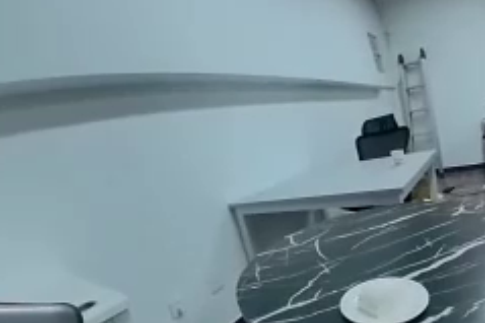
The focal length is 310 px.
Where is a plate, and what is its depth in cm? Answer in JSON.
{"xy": [382, 301], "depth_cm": 48.8}
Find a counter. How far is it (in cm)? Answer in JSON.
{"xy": [473, 244], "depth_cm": 61.9}
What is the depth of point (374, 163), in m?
1.963
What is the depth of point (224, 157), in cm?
179.9
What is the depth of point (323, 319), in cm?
51.6
